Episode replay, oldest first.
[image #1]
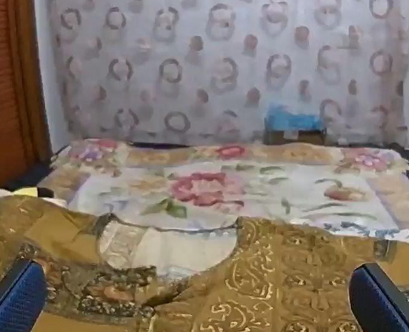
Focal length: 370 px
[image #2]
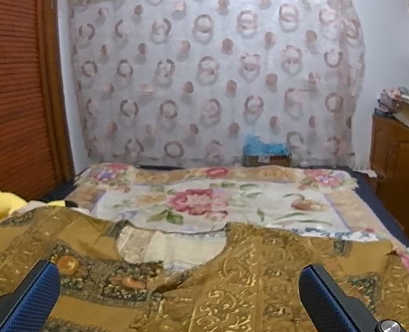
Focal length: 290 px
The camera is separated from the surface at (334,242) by 0.40 m.
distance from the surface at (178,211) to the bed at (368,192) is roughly 0.89 m
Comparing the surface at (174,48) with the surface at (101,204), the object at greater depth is the surface at (174,48).
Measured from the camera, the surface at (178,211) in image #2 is 1.13 m away.
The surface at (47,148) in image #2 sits 1.29 m from the camera.
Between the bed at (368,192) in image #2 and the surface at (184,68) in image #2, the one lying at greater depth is the surface at (184,68) in image #2.
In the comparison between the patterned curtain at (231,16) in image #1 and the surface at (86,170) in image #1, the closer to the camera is the surface at (86,170) in image #1.
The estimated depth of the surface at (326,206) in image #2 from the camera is 1.12 m.
